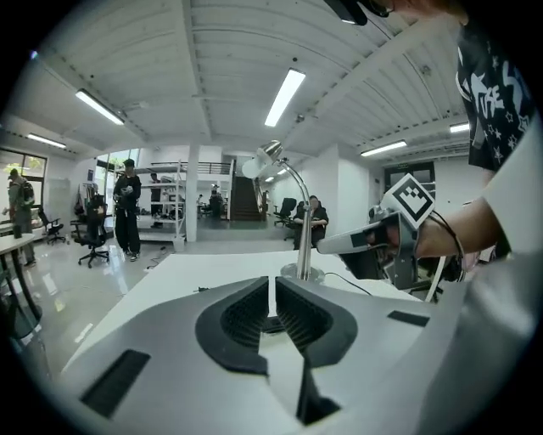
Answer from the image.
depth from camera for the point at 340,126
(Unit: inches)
It's 88.6 in away.
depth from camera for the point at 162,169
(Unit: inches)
It's 90.6 in away.
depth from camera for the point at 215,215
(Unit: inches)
It's 173.5 in away.
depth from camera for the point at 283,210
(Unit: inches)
It's 172.1 in away.
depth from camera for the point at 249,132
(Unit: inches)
It's 111.1 in away.
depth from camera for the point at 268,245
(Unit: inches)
It's 118.8 in away.
